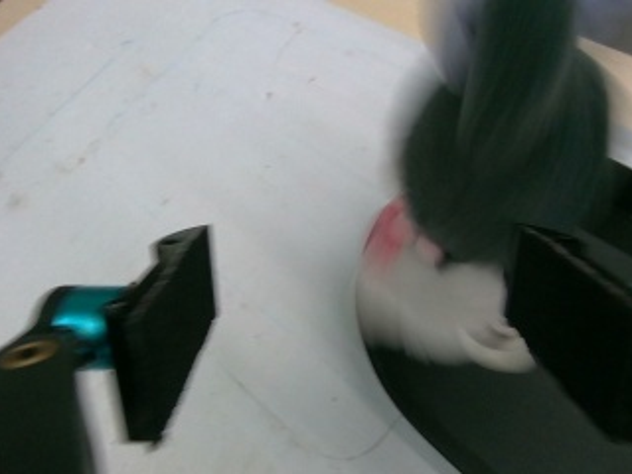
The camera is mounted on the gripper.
Checking: how far is the black tray located at (x=488, y=425) from my camera right now? Somewhere near 0.193 metres.
What's the camera depth reading for the spot at pixel (x=192, y=60)? Approximately 0.329 metres.
Give me the range from the camera to the spot at pixel (x=565, y=216). That's 0.146 metres.
Which is at a greater distance from the camera, the spot at pixel (x=305, y=328) or the spot at pixel (x=277, y=81)? My answer is the spot at pixel (x=277, y=81).
